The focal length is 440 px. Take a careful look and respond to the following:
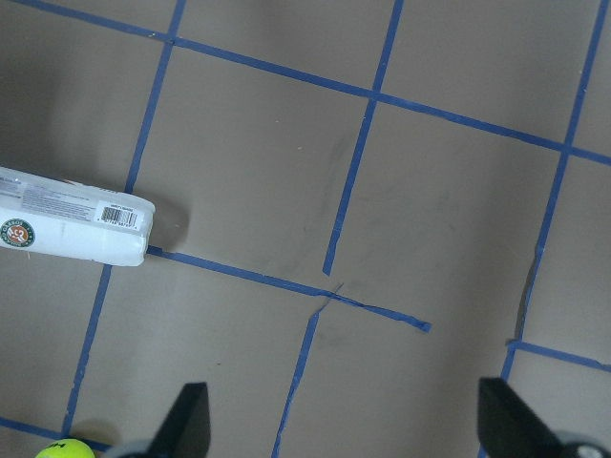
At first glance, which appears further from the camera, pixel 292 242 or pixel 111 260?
pixel 292 242

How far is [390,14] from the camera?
1.661 ft

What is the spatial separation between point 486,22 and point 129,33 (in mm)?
408

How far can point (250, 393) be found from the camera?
0.518 meters

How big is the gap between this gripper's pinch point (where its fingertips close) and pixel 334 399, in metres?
0.388

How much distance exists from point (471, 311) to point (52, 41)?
1.875ft

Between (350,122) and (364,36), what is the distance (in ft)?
0.324

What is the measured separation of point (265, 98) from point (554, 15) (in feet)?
1.142

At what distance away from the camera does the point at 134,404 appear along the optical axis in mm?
514

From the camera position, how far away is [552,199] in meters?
0.519

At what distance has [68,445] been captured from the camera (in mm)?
478

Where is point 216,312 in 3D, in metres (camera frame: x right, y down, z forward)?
(-0.105, 0.095, 0.514)

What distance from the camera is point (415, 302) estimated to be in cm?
51.9

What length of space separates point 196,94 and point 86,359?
32.9cm

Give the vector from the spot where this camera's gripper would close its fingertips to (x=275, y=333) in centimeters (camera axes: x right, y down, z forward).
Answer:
(-4.9, 6.2, 35.6)

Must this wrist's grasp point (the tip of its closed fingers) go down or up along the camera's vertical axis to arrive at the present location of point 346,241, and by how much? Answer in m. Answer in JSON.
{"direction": "up", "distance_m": 0.045}

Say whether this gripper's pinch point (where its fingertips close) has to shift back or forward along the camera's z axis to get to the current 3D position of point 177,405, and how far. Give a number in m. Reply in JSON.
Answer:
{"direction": "back", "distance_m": 0.032}

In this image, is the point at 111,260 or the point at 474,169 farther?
the point at 474,169

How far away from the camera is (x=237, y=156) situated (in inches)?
19.98

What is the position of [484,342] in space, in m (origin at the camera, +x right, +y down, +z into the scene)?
(0.210, 0.132, 0.523)

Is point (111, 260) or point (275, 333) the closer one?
point (111, 260)

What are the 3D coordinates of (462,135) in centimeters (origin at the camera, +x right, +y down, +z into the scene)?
(18.0, -11.1, 51.4)

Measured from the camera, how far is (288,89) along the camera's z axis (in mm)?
506

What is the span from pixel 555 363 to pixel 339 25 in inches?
18.52

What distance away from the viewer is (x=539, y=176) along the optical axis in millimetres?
518
